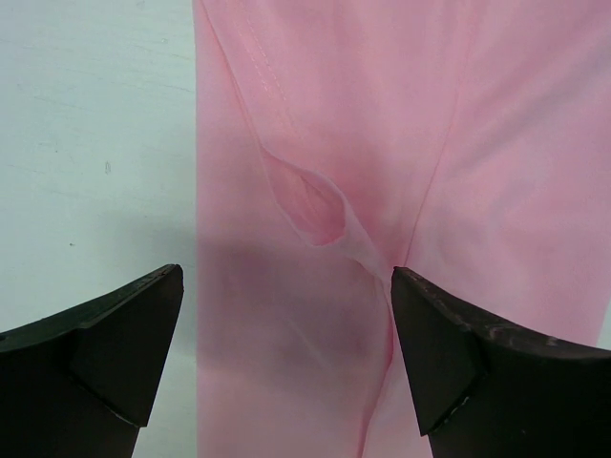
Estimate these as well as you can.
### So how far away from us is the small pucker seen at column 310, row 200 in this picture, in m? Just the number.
0.194

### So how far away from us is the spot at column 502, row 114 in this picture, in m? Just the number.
0.177

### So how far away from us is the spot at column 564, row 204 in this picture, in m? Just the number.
0.184

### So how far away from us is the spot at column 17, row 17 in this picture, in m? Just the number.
0.188

